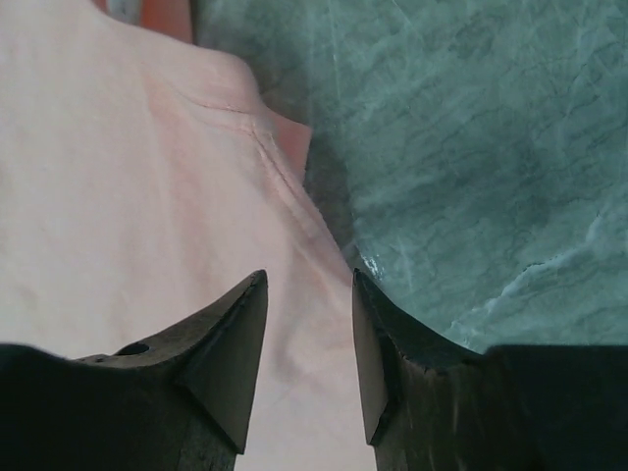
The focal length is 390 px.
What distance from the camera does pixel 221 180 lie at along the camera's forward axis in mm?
192

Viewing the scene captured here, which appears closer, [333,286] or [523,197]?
[523,197]

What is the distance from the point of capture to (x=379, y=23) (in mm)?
156

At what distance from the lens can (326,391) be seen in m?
0.22

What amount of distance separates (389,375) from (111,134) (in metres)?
0.20

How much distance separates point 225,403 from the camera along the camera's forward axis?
0.296ft

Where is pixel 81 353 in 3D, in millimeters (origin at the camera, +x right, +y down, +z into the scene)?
(-165, 83, 263)

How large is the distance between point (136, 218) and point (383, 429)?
188mm

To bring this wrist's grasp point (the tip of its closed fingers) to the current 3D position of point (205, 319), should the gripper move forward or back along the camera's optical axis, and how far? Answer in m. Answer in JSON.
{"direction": "back", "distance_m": 0.052}

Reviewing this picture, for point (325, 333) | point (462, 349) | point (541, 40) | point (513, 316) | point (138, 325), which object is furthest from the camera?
point (138, 325)

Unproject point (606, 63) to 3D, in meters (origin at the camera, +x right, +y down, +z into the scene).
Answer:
(0.106, -0.064, 0.142)

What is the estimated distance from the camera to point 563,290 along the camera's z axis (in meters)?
0.17

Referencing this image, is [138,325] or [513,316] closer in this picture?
[513,316]

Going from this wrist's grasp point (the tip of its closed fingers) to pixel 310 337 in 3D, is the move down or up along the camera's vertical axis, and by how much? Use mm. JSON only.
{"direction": "down", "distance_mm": 39}

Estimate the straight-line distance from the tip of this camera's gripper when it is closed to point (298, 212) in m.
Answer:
0.04

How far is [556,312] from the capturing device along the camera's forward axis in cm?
17.7

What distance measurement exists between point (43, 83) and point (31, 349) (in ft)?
0.73

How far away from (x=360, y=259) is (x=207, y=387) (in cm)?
12.3

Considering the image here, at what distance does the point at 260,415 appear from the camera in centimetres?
24.2

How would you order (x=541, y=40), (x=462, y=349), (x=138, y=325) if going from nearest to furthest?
(x=462, y=349)
(x=541, y=40)
(x=138, y=325)

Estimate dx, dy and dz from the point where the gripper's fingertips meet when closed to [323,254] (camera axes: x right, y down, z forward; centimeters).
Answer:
(0.6, -0.8, 4.0)

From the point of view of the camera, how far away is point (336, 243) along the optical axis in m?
0.19

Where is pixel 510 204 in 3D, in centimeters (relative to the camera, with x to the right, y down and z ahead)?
(8.2, -1.3, 16.6)

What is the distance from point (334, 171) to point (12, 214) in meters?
0.21

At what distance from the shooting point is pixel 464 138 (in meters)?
0.16

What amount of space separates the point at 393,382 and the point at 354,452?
0.664 ft

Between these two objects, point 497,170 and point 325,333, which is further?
point 325,333
